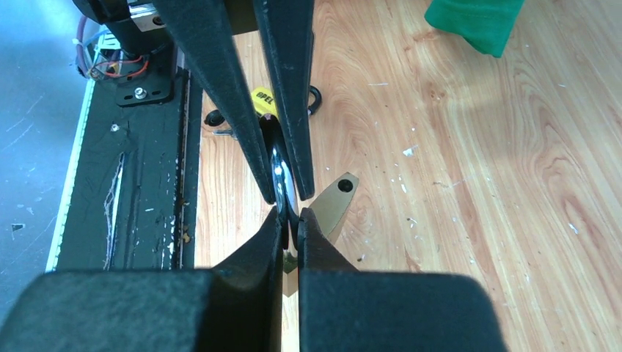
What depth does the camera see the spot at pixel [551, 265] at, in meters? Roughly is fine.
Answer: 0.27 m
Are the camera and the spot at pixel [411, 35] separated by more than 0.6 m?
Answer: No
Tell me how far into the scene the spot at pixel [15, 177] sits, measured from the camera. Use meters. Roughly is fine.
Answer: 0.35 m
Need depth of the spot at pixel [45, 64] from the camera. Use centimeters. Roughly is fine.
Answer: 43 cm
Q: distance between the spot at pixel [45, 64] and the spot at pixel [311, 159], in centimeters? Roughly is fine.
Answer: 50 cm
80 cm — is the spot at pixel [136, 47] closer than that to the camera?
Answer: Yes
